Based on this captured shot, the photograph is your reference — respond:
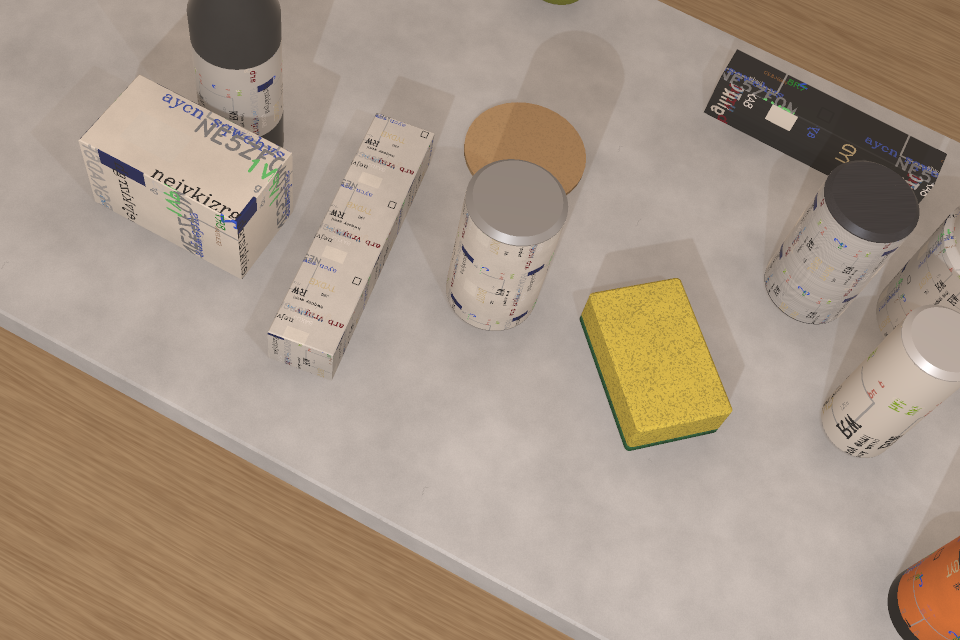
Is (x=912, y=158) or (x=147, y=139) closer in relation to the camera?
(x=147, y=139)

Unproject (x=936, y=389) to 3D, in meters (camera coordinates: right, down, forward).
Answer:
(0.280, 0.043, 0.704)

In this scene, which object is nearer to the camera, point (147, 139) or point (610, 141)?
point (147, 139)

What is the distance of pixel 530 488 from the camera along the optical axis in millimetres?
763

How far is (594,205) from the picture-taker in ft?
2.888

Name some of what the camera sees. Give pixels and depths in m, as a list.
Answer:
- coaster (526, 141): 0.896 m

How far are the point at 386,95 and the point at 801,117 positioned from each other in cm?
32.4

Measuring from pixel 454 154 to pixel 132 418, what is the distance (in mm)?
894

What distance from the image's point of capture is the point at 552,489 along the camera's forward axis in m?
0.765

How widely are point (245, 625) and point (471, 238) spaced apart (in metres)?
0.930

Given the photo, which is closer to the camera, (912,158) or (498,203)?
(498,203)

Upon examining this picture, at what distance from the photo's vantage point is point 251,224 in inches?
30.36

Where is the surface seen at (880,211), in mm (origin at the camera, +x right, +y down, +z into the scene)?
(265, -72, 759)

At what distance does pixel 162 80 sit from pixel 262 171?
17.4cm

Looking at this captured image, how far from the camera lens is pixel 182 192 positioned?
749 mm

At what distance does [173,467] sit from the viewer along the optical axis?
1576 mm

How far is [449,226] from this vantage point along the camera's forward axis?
853 mm

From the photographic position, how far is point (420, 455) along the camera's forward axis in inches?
30.06
